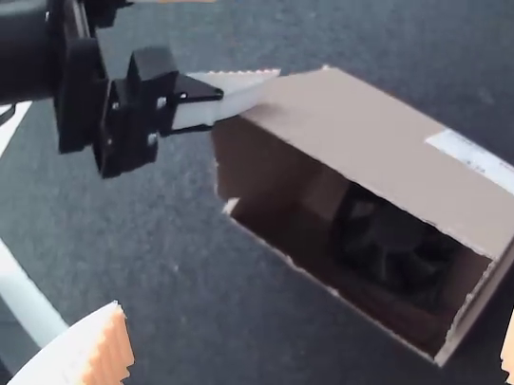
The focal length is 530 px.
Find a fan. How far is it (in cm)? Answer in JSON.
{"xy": [383, 242], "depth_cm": 37.0}
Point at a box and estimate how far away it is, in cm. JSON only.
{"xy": [324, 132], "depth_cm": 27.6}
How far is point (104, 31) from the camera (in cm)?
53.7
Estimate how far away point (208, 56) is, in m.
0.483
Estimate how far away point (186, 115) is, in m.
0.247
